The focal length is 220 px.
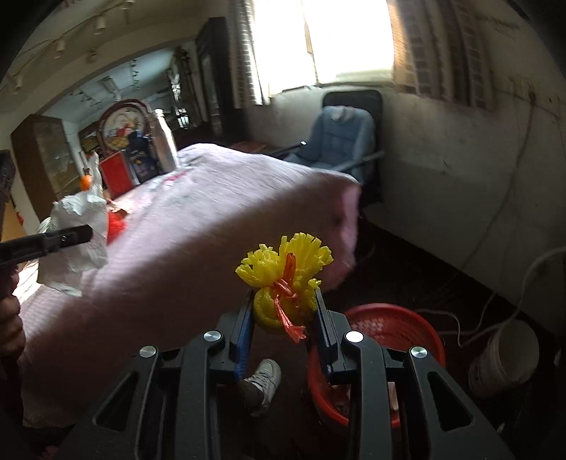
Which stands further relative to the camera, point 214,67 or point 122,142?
point 214,67

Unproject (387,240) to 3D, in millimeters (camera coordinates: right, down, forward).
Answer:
(601, -5, 1170)

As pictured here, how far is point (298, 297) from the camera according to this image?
0.321 feet

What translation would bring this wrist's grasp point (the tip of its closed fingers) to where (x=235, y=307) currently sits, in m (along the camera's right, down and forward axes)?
(-0.067, 0.053, 0.149)

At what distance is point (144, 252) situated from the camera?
0.717 feet

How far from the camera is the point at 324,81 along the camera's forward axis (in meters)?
0.923

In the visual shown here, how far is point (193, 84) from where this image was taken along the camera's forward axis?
1.961 m

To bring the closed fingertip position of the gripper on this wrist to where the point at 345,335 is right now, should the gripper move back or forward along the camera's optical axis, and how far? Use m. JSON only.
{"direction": "back", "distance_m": 0.053}

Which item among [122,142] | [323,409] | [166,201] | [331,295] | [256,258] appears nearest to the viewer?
[256,258]

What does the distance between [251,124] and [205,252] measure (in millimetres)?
1902

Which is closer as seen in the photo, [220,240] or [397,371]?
[397,371]

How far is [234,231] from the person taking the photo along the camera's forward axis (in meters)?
0.246

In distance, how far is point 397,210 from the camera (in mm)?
1019

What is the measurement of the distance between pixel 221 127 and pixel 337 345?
83.58 inches

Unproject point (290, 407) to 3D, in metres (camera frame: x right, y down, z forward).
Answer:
(0.026, 0.638, 0.659)

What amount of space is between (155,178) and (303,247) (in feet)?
2.142

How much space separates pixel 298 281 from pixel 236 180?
27.7 cm

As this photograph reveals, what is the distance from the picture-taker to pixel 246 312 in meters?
0.094

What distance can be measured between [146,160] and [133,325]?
56.5 centimetres

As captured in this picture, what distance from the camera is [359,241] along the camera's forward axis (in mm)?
1292

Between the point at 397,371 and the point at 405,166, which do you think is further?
the point at 405,166

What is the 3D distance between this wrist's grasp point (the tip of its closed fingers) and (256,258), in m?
0.035

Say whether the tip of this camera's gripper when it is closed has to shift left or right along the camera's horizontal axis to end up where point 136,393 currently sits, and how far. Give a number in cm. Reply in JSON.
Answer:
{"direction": "left", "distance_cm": 4.5}

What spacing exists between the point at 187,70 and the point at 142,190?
2570mm

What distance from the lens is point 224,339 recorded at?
0.075 meters

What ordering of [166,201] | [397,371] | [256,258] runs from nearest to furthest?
[397,371]
[256,258]
[166,201]

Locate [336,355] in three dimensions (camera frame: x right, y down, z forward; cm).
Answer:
(1.9, 4.1, 7.0)
